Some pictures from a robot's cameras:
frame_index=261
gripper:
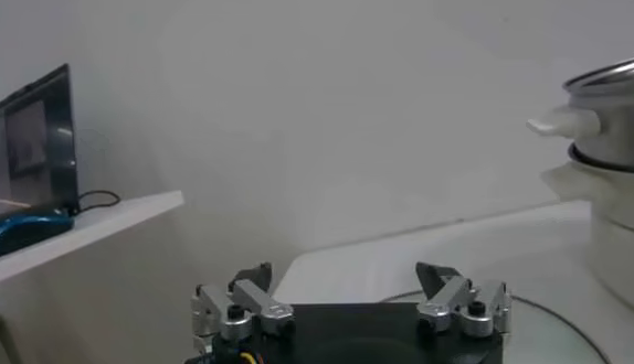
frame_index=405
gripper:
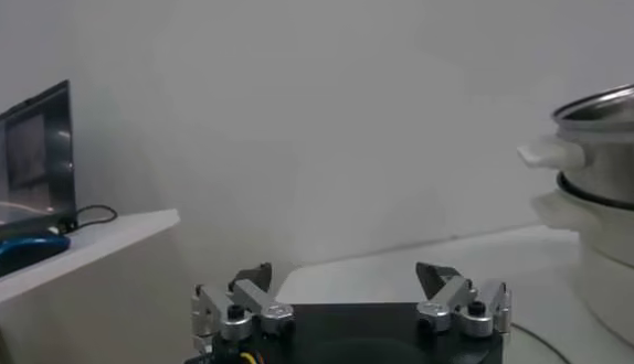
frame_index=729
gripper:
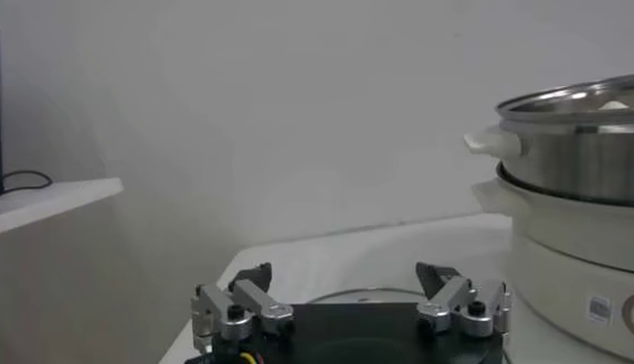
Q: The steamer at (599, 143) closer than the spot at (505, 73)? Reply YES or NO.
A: YES.
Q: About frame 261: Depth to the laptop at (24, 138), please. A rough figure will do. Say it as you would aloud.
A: Seventy-three centimetres.
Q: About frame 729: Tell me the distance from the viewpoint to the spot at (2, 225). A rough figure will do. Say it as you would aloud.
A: Thirty-seven centimetres.
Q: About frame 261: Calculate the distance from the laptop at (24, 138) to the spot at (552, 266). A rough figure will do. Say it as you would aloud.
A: Ninety-five centimetres.
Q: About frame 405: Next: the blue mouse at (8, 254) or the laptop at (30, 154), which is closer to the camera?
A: The blue mouse.
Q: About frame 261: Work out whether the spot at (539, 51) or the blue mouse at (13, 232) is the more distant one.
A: The spot at (539, 51).
